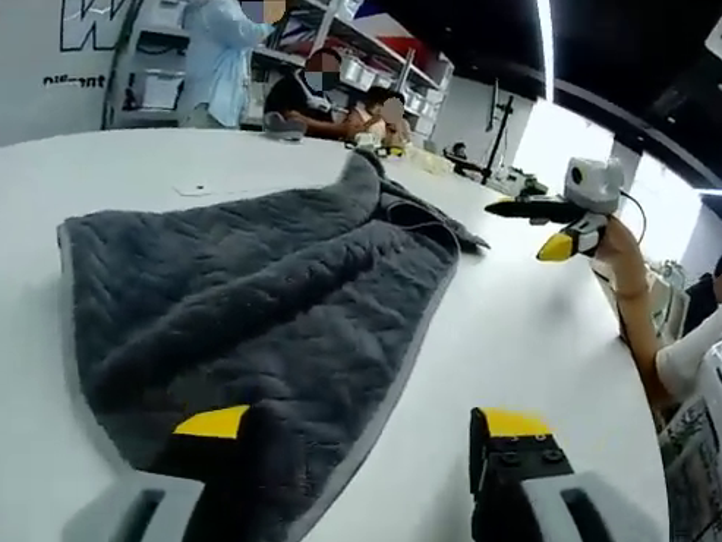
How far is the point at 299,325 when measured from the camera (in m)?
0.178

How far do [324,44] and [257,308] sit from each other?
145.54 inches

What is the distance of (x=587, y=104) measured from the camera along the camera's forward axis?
377.8 centimetres

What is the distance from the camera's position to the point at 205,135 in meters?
0.723

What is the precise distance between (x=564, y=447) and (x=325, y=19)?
2.859 metres

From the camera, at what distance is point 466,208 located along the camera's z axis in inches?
30.35

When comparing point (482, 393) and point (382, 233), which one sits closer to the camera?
point (482, 393)

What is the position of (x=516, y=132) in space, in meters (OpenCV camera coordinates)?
(2.991, -2.696, 5.020)

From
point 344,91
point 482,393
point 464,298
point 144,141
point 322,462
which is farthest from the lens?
point 344,91

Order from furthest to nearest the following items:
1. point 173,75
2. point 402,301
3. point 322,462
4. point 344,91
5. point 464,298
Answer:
point 344,91 > point 173,75 > point 464,298 > point 402,301 > point 322,462

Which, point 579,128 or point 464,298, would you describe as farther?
point 579,128

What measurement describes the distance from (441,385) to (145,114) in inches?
81.50

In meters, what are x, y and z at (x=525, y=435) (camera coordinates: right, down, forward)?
(0.054, 0.055, 0.082)

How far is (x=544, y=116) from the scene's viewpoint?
462.4 centimetres

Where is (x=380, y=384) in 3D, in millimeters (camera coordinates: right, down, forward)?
(10, 61, 159)

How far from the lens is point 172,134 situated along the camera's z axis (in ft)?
2.167

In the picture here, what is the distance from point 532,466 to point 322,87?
1.820 m

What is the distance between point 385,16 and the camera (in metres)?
3.261

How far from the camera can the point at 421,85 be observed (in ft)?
14.102

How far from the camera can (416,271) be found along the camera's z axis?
287mm

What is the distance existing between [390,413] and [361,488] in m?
0.048

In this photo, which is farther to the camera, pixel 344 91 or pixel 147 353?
pixel 344 91

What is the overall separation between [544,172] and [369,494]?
617.2 cm
